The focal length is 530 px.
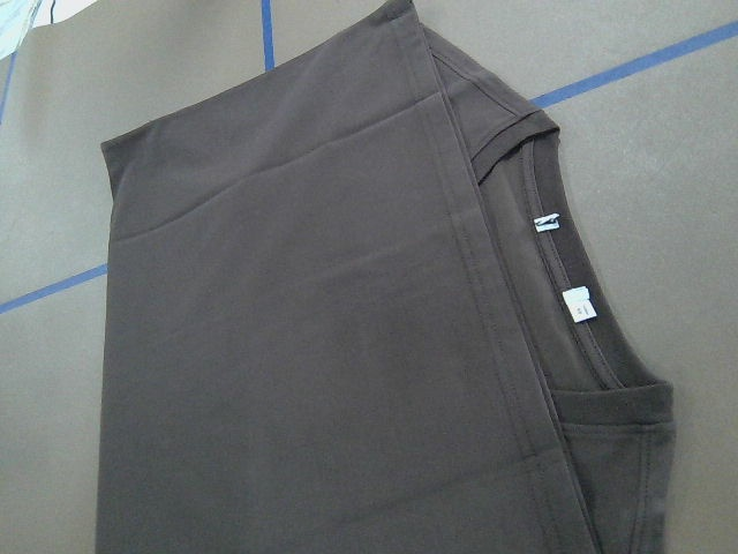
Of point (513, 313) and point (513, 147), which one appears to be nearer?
point (513, 313)

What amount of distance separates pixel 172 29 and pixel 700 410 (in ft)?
1.938

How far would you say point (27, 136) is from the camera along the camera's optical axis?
2.029 feet

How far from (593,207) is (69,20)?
2.296ft

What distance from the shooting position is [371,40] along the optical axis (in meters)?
0.441

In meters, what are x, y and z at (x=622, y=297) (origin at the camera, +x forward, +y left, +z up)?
(0.289, -0.137, -0.012)

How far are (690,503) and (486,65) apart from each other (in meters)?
0.299

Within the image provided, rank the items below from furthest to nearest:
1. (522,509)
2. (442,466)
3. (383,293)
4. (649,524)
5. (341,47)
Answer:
(341,47) → (383,293) → (442,466) → (522,509) → (649,524)

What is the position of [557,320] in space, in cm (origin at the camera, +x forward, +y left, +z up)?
(29.8, -10.4, -2.5)

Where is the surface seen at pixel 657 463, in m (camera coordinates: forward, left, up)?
(0.254, -0.137, -0.090)

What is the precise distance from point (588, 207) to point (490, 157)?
73 millimetres

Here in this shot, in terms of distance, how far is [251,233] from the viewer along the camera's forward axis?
1.366 ft

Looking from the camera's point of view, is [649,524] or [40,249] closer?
[649,524]

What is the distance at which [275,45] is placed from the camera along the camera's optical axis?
0.492 meters

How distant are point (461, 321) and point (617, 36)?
215 millimetres

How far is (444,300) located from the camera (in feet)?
1.081

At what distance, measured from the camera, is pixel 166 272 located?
1.440ft

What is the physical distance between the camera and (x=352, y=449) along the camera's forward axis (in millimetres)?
319

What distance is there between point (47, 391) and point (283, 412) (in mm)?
237

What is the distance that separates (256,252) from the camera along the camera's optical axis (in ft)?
1.335

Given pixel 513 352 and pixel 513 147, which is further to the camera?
pixel 513 147

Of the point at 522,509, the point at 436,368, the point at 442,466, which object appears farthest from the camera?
the point at 436,368

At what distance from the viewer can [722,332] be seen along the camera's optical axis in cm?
26.4
